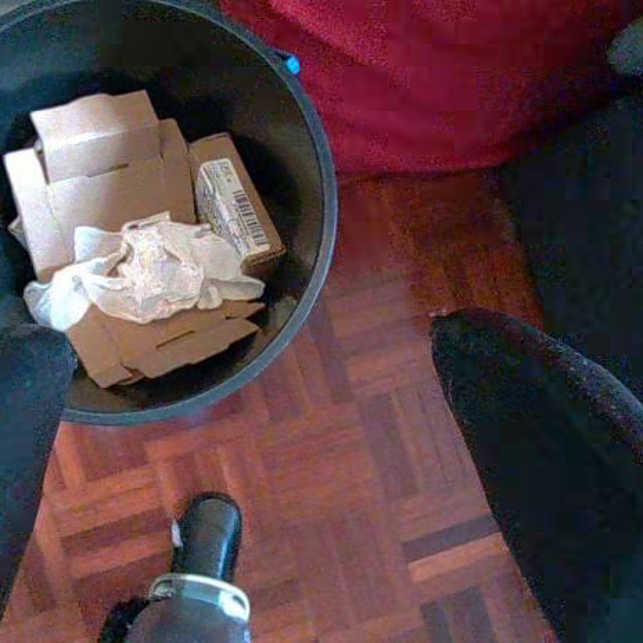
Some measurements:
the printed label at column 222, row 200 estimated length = 8.8 centimetres
